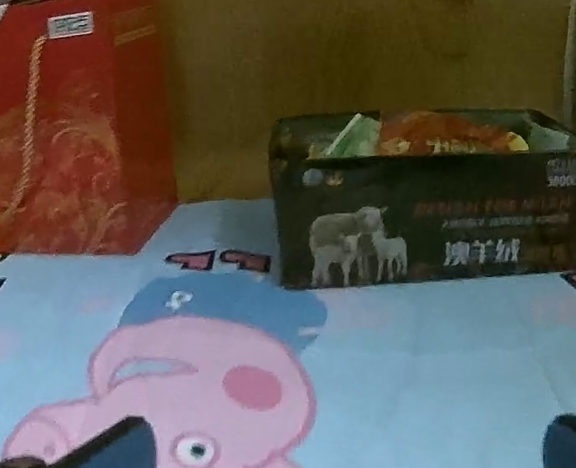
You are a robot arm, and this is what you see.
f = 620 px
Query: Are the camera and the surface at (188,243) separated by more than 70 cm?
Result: no
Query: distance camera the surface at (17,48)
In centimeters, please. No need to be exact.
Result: about 41 cm
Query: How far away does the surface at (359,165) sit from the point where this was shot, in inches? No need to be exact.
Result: about 14 in
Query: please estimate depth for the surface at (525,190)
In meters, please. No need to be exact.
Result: about 0.36 m
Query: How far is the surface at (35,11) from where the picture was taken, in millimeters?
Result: about 395 mm
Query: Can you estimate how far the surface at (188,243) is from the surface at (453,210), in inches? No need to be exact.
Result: about 8 in
